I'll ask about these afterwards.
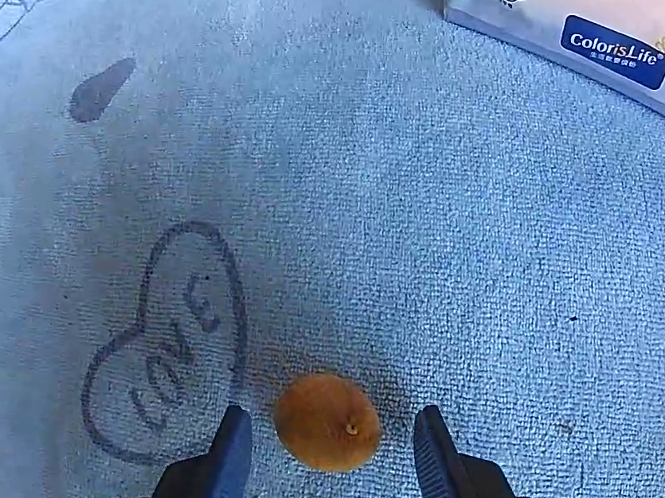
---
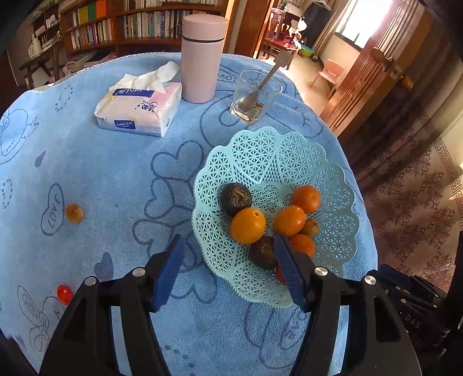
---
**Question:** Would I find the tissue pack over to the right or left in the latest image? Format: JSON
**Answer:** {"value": "left"}

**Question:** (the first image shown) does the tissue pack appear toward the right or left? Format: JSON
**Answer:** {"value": "right"}

